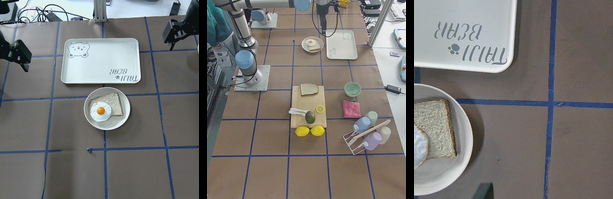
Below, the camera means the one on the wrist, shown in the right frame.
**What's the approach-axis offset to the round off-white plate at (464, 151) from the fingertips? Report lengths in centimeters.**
30.7 centimetres

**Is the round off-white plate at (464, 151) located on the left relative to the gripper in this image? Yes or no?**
Yes

